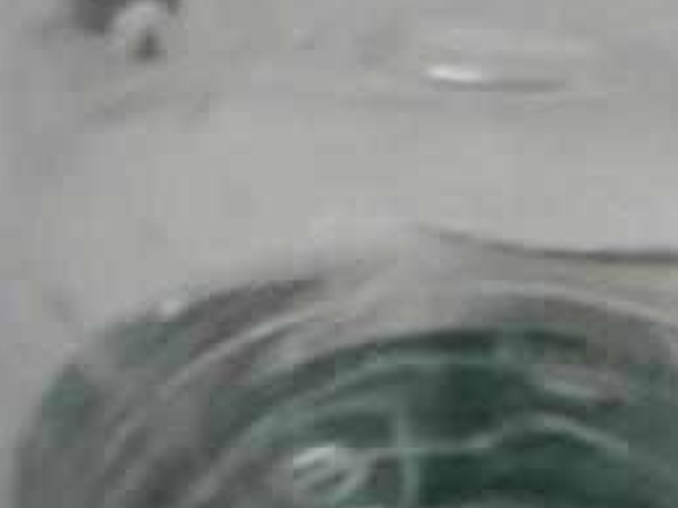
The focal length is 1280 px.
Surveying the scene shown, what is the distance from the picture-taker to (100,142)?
0.332m

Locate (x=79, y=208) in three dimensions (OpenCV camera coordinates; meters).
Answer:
(-0.059, -0.010, 0.302)

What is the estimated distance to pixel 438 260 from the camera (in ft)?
0.924

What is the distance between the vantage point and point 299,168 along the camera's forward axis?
323 millimetres

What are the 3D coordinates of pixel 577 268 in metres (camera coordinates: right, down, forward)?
(0.052, 0.003, 0.279)

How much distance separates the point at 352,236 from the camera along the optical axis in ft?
0.959

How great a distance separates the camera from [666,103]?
0.367 metres

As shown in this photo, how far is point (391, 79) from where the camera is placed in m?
0.372

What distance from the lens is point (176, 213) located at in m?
0.302

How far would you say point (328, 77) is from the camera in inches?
14.67

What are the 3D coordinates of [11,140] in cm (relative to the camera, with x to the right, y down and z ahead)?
(-8.2, -2.9, 33.8)

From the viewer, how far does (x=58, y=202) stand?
305 mm
